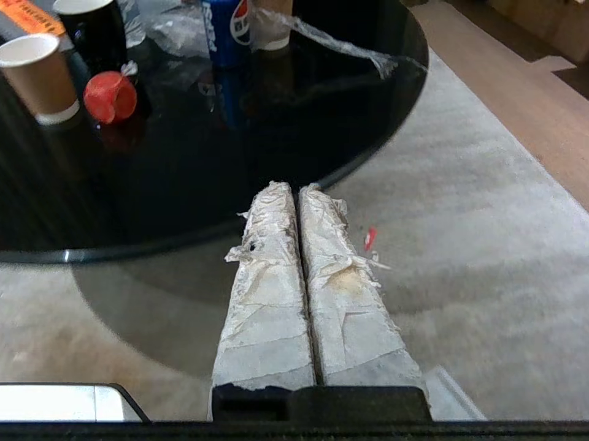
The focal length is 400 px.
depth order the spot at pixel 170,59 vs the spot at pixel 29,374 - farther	the spot at pixel 29,374
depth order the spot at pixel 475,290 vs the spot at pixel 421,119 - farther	the spot at pixel 421,119
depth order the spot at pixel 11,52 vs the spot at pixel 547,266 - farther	the spot at pixel 547,266
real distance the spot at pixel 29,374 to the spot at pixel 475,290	90.5 cm
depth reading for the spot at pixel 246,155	46.8 cm
